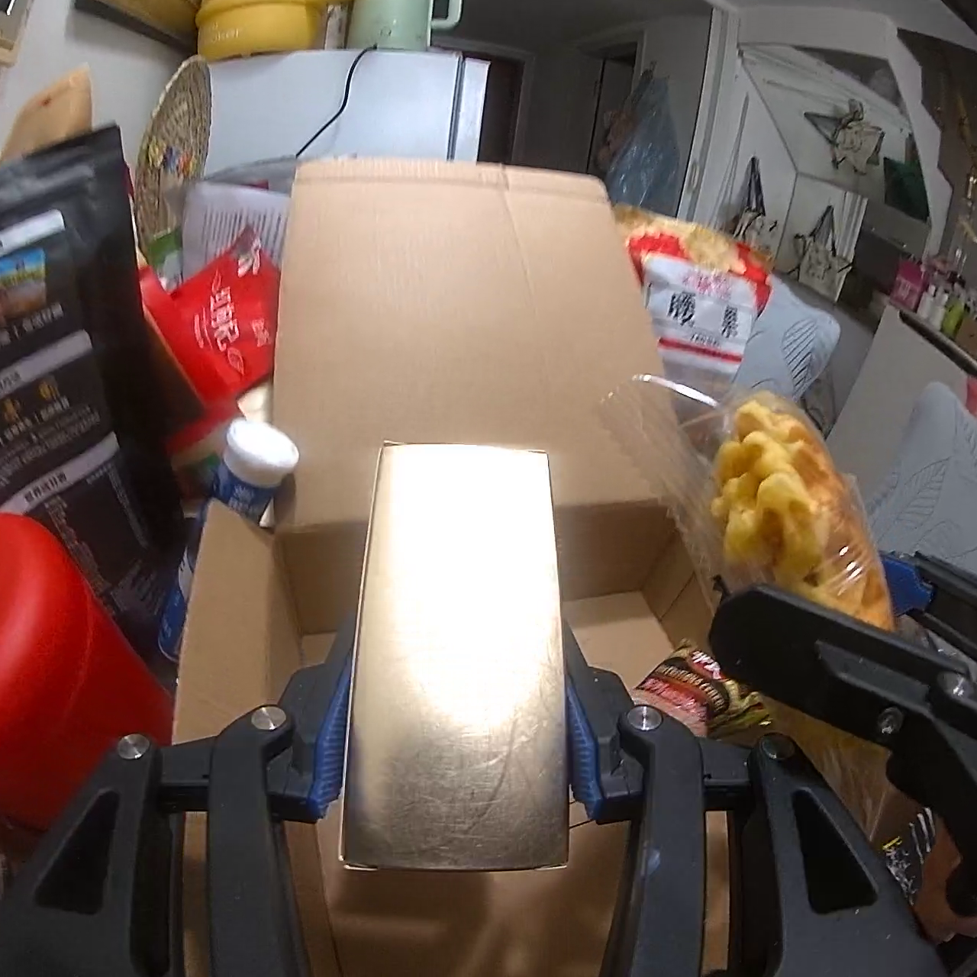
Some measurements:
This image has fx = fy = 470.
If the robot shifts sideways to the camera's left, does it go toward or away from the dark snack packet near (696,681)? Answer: away from
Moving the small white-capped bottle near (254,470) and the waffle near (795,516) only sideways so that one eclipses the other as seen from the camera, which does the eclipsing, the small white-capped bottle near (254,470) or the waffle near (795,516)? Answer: the waffle
